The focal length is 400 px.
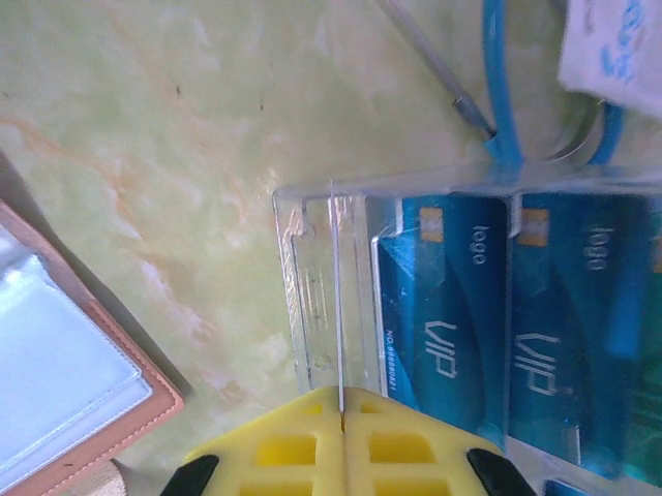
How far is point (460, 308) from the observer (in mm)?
127

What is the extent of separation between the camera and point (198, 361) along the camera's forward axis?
171 mm

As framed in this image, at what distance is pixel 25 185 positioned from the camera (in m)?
0.139

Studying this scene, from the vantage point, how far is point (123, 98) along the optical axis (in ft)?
0.464

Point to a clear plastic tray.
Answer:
(310, 269)

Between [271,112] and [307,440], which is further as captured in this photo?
[271,112]

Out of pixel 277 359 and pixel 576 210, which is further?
pixel 277 359

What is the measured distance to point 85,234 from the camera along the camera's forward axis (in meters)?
0.148

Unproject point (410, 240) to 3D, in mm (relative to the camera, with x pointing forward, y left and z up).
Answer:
(129, -24, 3)

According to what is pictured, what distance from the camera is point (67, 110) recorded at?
0.138 metres

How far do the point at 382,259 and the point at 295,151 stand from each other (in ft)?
0.191

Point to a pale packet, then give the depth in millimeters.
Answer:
[614, 47], 168 millimeters

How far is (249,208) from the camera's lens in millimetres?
163

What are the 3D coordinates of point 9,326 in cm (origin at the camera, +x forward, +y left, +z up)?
(13.9, 11.3, -2.7)

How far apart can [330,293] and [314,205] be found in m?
0.041

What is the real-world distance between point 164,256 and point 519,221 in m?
0.127

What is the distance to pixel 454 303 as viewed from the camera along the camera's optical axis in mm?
128

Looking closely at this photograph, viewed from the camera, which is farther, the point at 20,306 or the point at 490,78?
the point at 490,78

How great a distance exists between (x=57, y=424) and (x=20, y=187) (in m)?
0.090
